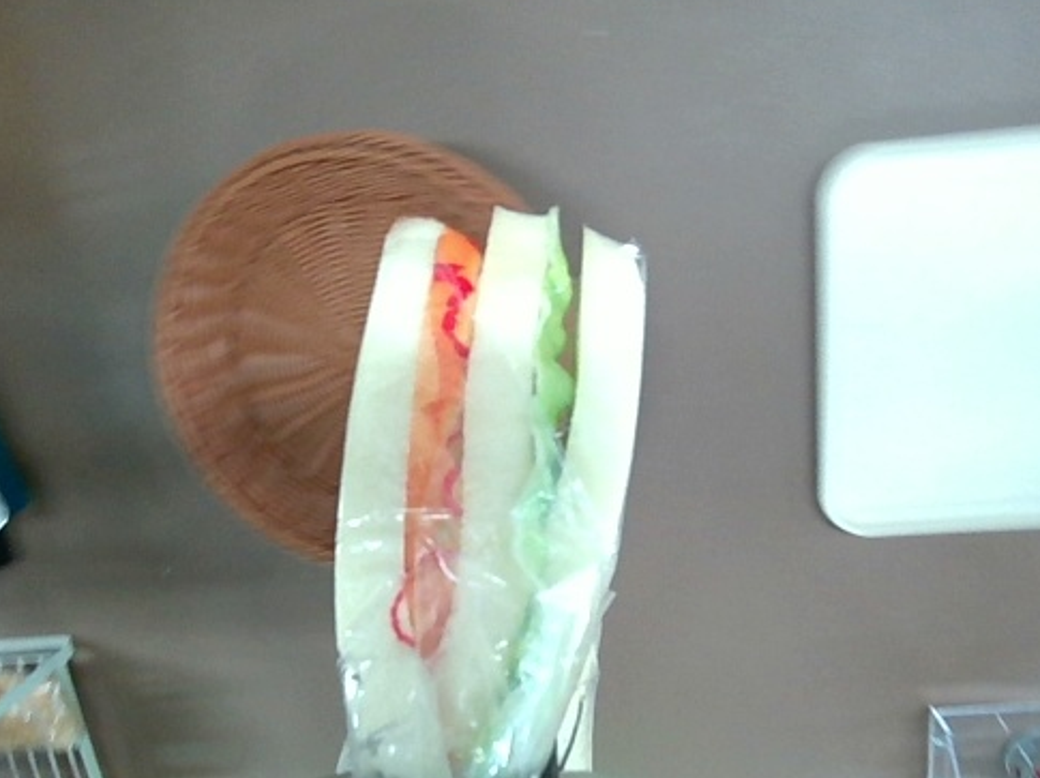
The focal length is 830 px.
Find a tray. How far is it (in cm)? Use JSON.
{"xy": [1023, 322], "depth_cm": 55.1}
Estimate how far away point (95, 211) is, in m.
0.586
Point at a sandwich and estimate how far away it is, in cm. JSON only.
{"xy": [489, 560], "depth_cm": 13.3}
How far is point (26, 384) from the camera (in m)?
0.631
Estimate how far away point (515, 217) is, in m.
0.179
